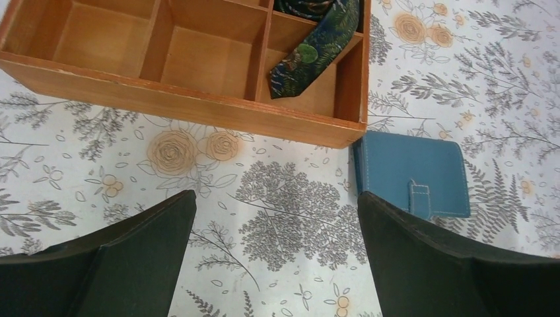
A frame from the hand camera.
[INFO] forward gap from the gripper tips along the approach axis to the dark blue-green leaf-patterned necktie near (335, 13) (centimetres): 15.2
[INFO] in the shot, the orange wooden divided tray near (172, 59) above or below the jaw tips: above
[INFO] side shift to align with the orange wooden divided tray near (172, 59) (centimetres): 9.4 to the left
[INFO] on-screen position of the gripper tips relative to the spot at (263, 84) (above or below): below
